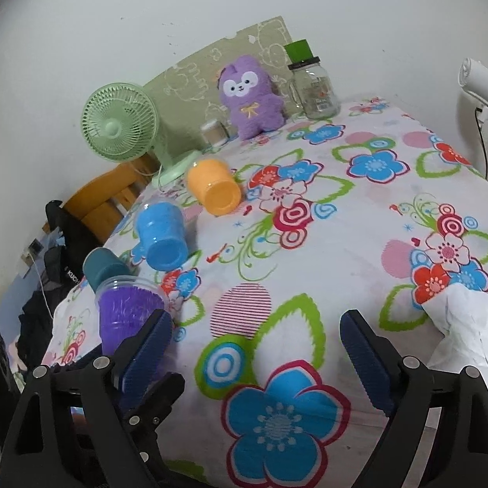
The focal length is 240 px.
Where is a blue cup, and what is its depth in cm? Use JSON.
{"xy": [160, 229], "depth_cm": 26.9}
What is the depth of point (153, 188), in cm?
63.3
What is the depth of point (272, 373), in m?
0.150
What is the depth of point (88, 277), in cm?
30.5
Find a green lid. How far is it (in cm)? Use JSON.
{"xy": [299, 52], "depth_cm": 36.3}
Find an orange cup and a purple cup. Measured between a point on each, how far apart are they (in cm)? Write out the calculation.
Orange cup: at (210, 182), depth ≈ 30.2 cm
Purple cup: at (126, 300), depth ≈ 17.0 cm
Difference in the image plane ≈ 13.6 cm
Depth difference = 30.2 - 17.0 = 13.2 cm
Straight-line distance = √(difference in the image plane² + depth difference²) = √(13.6² + 13.2²) = 19.0 cm
